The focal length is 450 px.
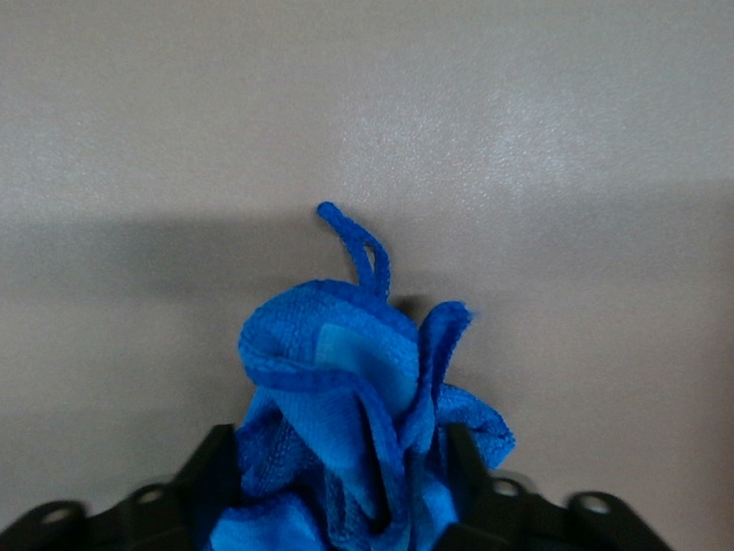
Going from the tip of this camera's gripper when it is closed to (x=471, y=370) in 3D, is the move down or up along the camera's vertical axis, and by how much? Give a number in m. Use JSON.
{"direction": "up", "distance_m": 0.025}

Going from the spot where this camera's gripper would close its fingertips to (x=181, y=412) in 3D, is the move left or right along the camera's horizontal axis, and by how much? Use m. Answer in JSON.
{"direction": "left", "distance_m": 0.060}

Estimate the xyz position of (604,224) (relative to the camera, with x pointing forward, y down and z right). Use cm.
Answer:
(15.8, -1.9, 8.4)

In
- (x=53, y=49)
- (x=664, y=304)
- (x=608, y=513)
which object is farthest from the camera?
(x=664, y=304)

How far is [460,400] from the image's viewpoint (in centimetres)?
15.0

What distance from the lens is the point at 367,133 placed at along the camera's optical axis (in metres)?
0.150

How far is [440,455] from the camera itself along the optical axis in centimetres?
14.6

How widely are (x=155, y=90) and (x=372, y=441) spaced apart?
13.2 centimetres

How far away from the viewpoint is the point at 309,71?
0.480 ft

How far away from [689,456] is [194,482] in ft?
0.603

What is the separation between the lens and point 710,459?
0.575ft

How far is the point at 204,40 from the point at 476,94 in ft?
0.300

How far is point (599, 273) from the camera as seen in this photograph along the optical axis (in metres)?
0.161

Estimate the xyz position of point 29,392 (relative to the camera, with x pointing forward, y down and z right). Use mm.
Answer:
(163, 42, -126)

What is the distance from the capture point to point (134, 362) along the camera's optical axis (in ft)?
0.531

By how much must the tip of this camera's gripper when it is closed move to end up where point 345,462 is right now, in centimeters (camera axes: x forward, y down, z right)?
(-3.7, -0.7, 0.4)

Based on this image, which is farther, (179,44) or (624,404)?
(624,404)

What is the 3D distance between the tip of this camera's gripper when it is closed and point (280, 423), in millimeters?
27

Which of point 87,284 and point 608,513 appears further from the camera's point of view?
point 87,284

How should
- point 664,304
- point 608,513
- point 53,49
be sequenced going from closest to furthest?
point 608,513 → point 53,49 → point 664,304

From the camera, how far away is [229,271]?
6.18 inches

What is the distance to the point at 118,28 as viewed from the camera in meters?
0.142

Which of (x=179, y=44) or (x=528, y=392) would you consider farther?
(x=528, y=392)

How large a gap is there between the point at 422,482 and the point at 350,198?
95 mm

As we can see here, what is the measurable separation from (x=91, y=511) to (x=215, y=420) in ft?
0.207

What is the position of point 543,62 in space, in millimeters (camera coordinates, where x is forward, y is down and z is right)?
(148, -72, 58)
